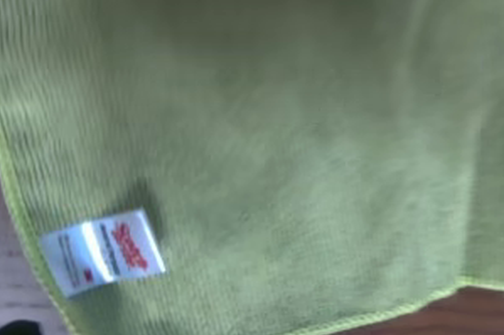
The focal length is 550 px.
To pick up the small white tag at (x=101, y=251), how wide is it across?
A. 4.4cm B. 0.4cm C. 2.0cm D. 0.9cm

C.

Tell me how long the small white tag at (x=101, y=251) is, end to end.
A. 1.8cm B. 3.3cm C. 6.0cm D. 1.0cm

B.

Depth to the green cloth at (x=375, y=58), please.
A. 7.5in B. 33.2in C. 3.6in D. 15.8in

A.

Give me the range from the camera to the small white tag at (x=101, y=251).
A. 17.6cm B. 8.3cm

A.

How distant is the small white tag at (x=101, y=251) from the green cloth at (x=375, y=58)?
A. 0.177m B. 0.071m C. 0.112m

C.

